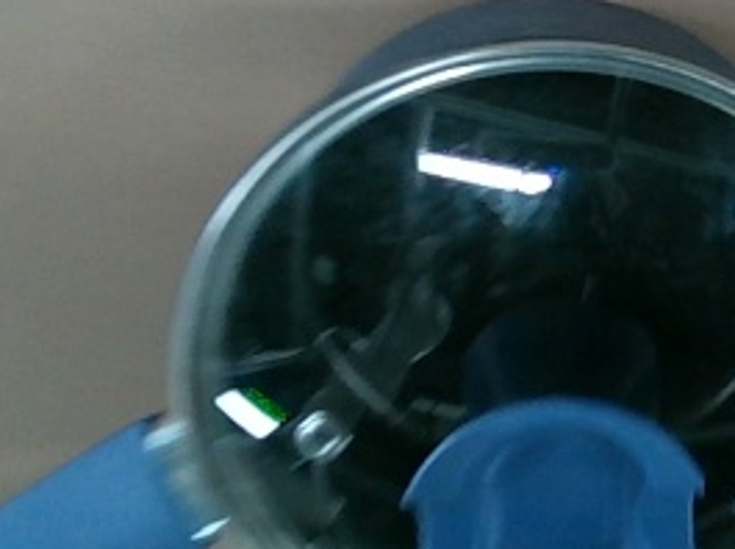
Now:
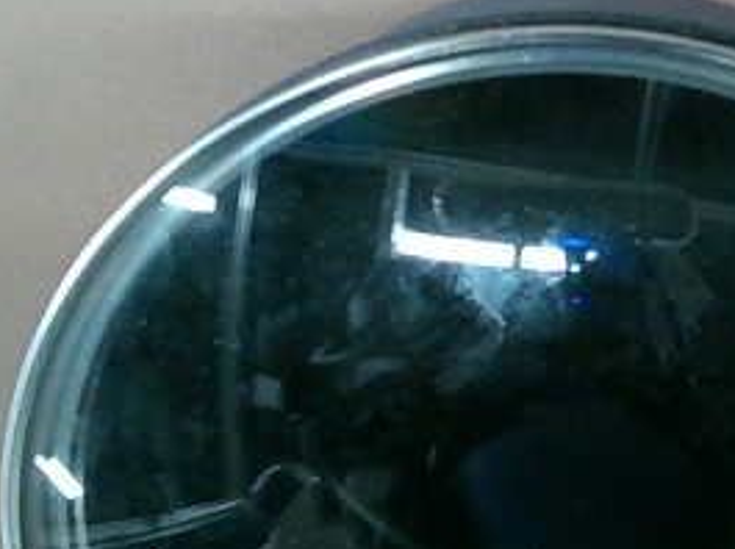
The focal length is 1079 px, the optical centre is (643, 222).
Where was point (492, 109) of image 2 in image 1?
[502, 84]
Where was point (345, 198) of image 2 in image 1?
[397, 141]
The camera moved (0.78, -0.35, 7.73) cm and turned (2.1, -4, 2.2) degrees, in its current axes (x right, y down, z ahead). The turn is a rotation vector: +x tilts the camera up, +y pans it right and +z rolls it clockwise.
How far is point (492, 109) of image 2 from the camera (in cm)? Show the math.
Match in image 1: (502, 84)
Lens distortion: small
Corrected for the turn = (502, 84) rotated by (-2.1, 4, -2.2) degrees = (574, 129)
Parallax in x = 574 - 492 = 82 px
Pixels from centre = 574 - 643 = -69 px
Depth = (focal length · move right - pixels from centre · move ahead) / parallax = (1079 · 0.78 - (-69) · 7.73) / 82 = (841.62 - (-533.37)) / 82 = 1374.99 / 82 = 16.8 cm
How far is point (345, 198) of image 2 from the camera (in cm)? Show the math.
Match in image 1: (397, 141)
Lens distortion: small
Corrected for the turn = (397, 141) rotated by (-2.1, 4, -2.2) degrees = (473, 189)
Parallax in x = 473 - 345 = 128 px
Pixels from centre = 473 - 643 = -170 px
Depth = (focal length · move right - pixels from centre · move ahead) / parallax = (1079 · 0.78 - (-170) · 7.73) / 128 = (841.62 - (-1314.1)) / 128 = 2155.72 / 128 = 16.8 cm
